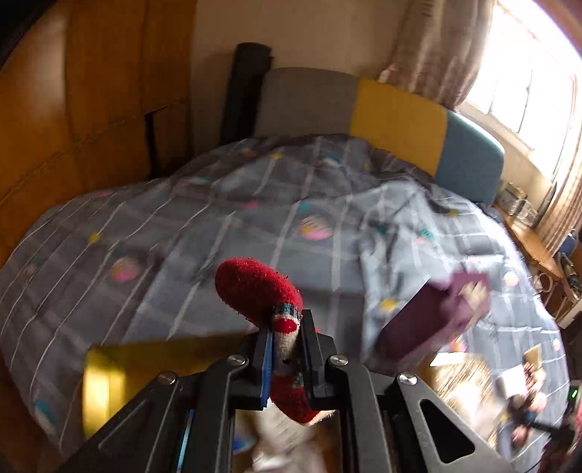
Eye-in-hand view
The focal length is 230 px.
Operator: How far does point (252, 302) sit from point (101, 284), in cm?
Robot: Roughly 36 cm.
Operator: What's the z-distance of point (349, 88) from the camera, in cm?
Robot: It's about 73 cm away.
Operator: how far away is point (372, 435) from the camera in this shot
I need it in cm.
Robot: The camera is 4 cm from point (372, 435).
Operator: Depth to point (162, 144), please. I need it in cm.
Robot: Depth: 93 cm.
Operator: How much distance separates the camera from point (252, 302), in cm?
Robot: 12 cm.
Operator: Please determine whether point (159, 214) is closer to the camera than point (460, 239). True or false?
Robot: true
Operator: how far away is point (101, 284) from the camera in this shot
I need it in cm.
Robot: Looks like 29 cm.
